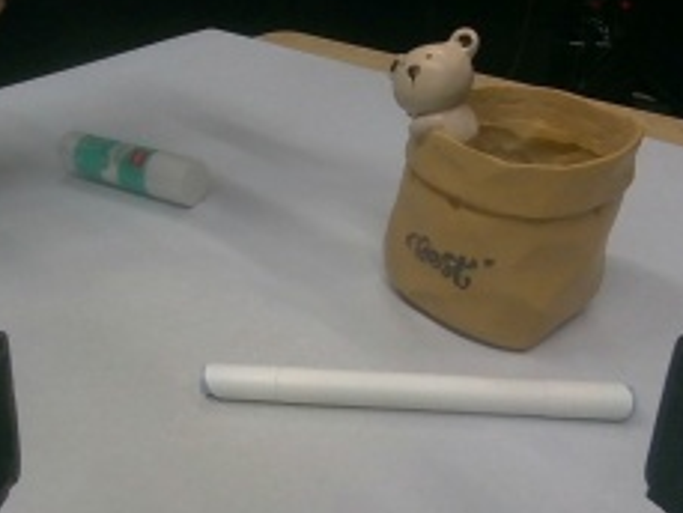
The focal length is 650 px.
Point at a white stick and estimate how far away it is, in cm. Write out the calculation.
Position in the image: (237, 383)
Endpoints: (203, 382), (632, 402)
Apparent size = sqrt((632 - 203)^2 + (402 - 382)^2) = 429 px
Actual size: about 14.2 cm
Depth = focal length * actual size / apparent size = 650 * 14.2 / 429 = 21.5 cm
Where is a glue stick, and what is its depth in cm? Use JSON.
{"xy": [156, 174], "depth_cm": 34.7}
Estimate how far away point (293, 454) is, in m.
0.213
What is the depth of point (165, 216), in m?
0.350
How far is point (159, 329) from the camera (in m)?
0.271
